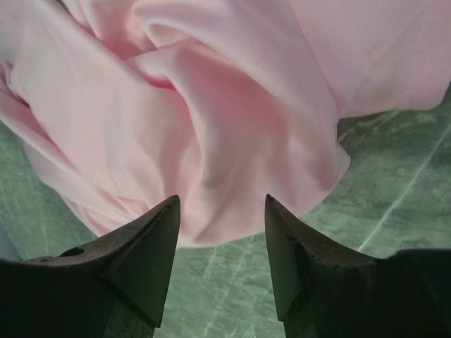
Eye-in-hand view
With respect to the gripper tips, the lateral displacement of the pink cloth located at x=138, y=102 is 4.9cm left.
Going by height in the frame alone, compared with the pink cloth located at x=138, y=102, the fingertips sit lower.
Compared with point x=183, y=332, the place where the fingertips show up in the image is higher.
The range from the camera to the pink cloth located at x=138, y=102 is 16.0cm.
